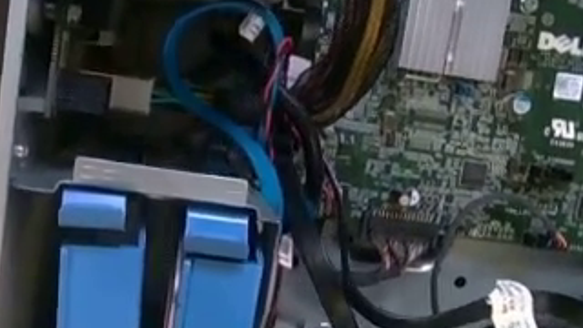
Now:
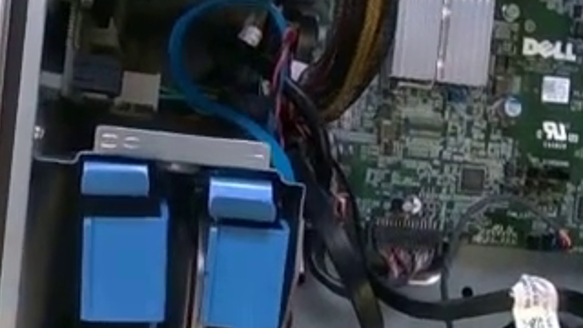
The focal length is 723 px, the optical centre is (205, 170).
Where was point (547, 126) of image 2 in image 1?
[556, 124]
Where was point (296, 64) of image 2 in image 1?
[295, 65]
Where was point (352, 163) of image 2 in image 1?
[353, 152]
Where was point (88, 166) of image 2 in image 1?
[66, 196]
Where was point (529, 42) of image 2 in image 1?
[545, 36]
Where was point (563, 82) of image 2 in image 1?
[577, 79]
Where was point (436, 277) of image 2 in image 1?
[429, 267]
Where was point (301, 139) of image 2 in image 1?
[294, 143]
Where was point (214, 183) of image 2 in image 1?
[190, 214]
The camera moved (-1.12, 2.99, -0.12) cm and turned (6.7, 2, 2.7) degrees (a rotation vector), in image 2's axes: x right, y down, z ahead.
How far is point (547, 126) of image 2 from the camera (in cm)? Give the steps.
Same point in image 1: (556, 124)
Lens distortion: small
With the camera's turn undone = (556, 124) rotated by (-6.7, -2, -2.7) degrees = (524, 193)
Shift in y = 193 - 126 = 67 px
Pixels from centre = 193 - 170 = 23 px
Depth = (focal length * move down - pixels from centre * move ahead) / shift = (723 * 2.99 - 23 * (-0.12)) / 67 = (2161.77 - (-2.76)) / 67 = 2164.53 / 67 = 32.3 cm
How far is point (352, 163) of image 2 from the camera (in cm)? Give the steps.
Same point in image 1: (353, 152)
Lens distortion: small
With the camera's turn undone = (353, 152) rotated by (-6.7, -2, -2.7) degrees = (328, 230)
Shift in y = 230 - 163 = 67 px
Pixels from centre = 230 - 170 = 60 px
Depth = (focal length * move down - pixels from centre * move ahead) / shift = (723 * 2.99 - 60 * (-0.12)) / 67 = (2161.77 - (-7.2)) / 67 = 2168.97 / 67 = 32.4 cm
